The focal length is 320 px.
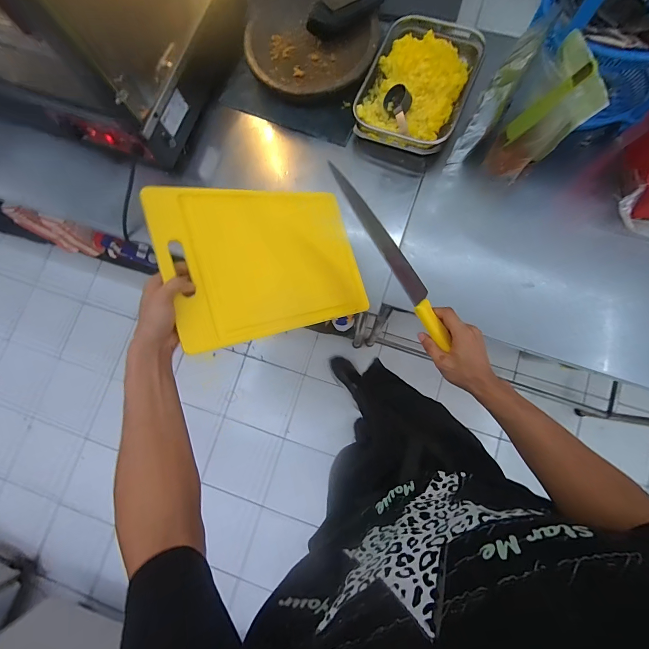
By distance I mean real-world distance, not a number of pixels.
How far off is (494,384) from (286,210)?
447 millimetres

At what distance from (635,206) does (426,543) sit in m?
0.737

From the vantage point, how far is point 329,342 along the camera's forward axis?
4.937 feet

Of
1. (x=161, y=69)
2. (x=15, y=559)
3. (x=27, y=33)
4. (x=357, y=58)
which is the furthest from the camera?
(x=15, y=559)

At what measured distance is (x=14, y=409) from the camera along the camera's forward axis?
5.042ft

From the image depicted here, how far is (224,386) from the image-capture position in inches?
58.60

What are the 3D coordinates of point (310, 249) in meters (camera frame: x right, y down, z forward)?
(-0.025, -0.140, 0.587)

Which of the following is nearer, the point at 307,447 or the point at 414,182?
the point at 414,182

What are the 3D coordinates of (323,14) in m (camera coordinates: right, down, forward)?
(-0.003, -0.656, 0.670)

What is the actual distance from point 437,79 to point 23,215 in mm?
1579

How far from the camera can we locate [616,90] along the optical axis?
650 millimetres

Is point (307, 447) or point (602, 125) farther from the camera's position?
point (307, 447)

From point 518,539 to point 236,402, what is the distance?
1.389 meters

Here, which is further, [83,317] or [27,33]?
[83,317]

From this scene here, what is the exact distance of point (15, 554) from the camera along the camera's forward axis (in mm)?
1368

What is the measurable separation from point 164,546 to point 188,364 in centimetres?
121.5

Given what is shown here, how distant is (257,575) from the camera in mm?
1298

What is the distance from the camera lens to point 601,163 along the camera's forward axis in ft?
2.151

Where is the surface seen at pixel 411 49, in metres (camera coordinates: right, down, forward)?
(0.177, -0.562, 0.646)

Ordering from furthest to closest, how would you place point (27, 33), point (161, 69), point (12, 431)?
point (12, 431)
point (161, 69)
point (27, 33)

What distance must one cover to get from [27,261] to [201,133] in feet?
5.133

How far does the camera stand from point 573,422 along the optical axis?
1.334m

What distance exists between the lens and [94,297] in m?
1.638
